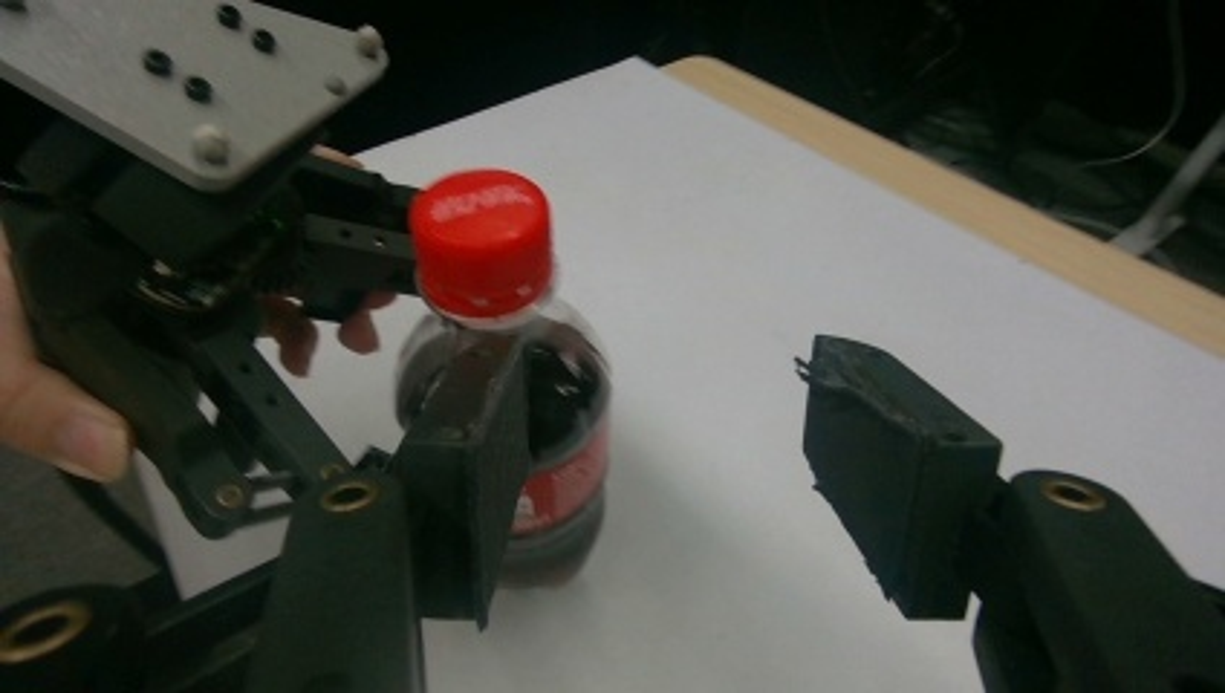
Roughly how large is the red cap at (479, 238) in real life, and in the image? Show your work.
Real size ≈ 3.3 cm
Endpoints: (479, 171), (479, 316)
Size in pixels = 316 - 171 = 145 px
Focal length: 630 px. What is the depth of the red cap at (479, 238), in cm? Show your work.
Depth = focal length × real size / size in pixels = 630 × 3.3 / 145 = 14.3 cm
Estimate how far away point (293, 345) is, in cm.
21.7
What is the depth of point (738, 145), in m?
0.514
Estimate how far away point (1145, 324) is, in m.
0.375
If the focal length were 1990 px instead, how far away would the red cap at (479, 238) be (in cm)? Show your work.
Depth = focal length × real size / size in pixels = 1990 × 3.3 / 145 = 45.3 cm
